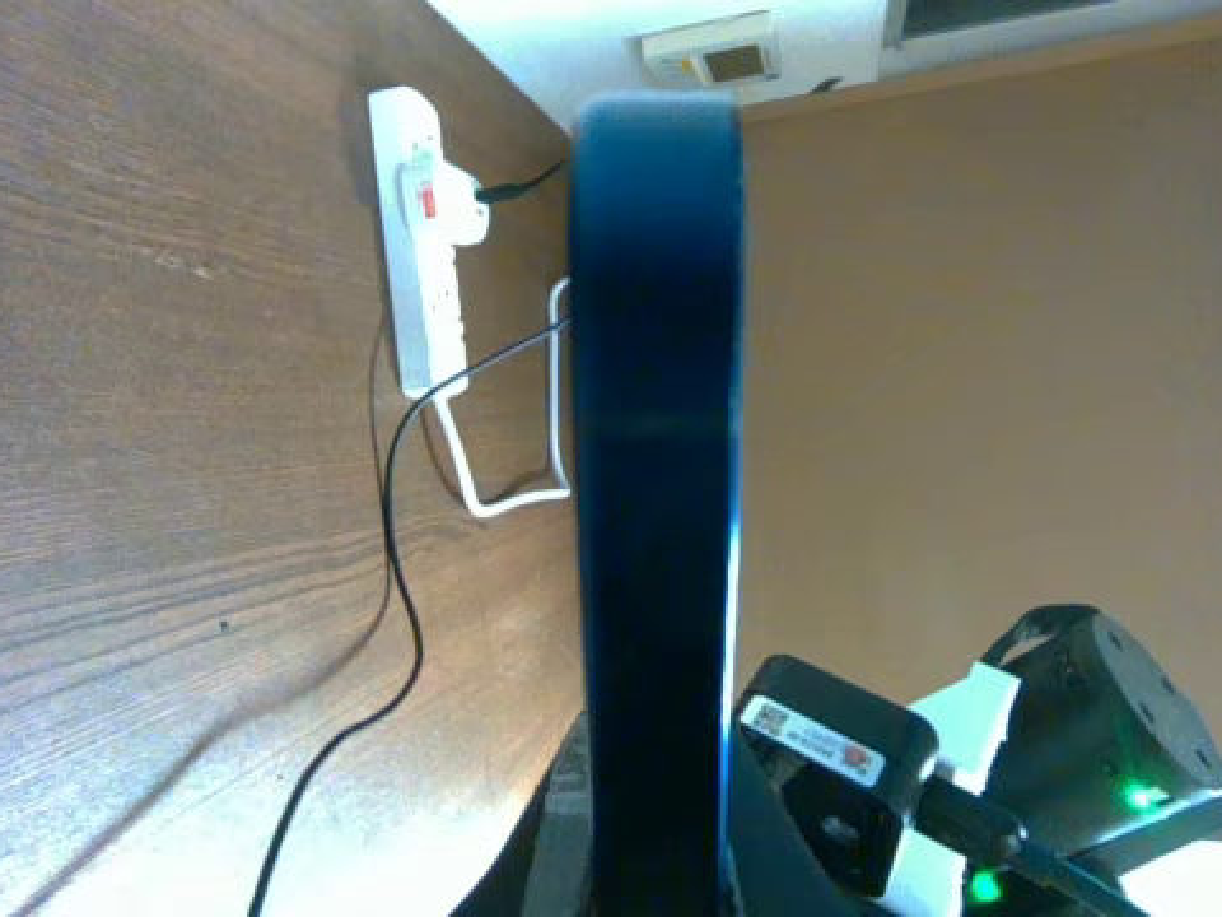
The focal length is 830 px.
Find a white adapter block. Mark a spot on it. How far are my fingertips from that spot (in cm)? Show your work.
Where the fingertips would meet: at (655, 753), depth ~ 9.5 cm
White adapter block: at (426, 317), depth ~ 55.4 cm
Ahead = object depth - fingertip depth = 55.4 - 9.5 = 45.9 cm
Right of the fingertips ~ -15.8 cm
Down from the fingertips ~ -13.0 cm
Distance = sqrt(ahead**2 + right**2 + down**2) = sqrt(45.9**2 + (-15.8)**2 + (-13.0)**2) = 50.3 cm
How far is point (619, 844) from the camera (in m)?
0.066
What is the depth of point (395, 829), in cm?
50.3
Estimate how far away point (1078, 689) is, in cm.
23.6
